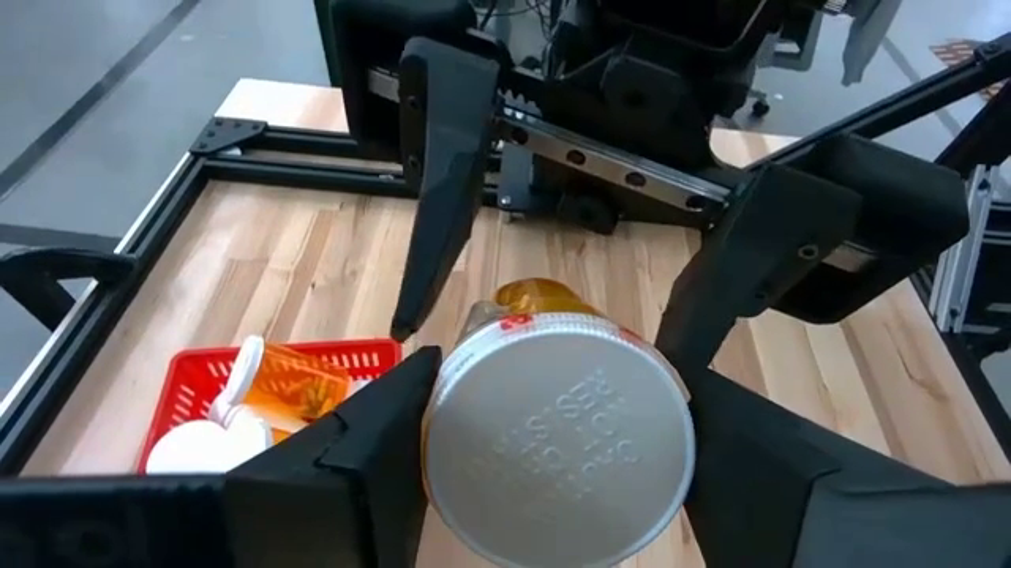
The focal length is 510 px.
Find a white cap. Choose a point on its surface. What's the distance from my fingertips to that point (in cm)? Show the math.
Where the fingertips would meet: pixel (556, 377), depth ≈ 11.0 cm
White cap: pixel (563, 445), depth ≈ 8.2 cm
Forward = object depth - fingertip depth = 8.2 - 11.0 = -2.8 cm
Right of the fingertips ≈ -0.1 cm
Down from the fingertips ≈ 0.6 cm
Total distance = sqrt(forward^2 + right^2 + down^2) = sqrt((-2.8)^2 + (-0.1)^2 + 0.6^2) = 2.9 cm
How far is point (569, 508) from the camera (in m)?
0.083
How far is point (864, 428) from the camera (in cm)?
40.9
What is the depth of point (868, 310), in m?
0.487
